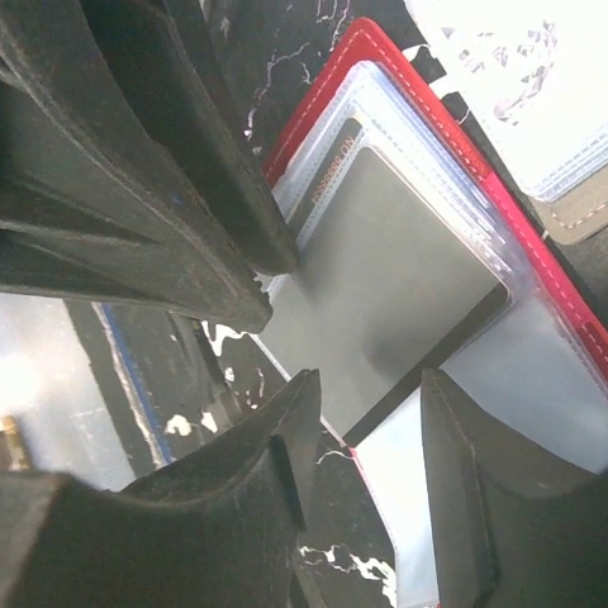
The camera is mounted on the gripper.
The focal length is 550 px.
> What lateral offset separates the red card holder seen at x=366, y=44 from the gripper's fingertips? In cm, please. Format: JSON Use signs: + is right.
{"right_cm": 0.6}
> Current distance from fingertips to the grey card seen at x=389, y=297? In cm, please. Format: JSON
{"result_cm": 2.4}
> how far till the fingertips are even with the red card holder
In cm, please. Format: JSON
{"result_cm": 7.2}
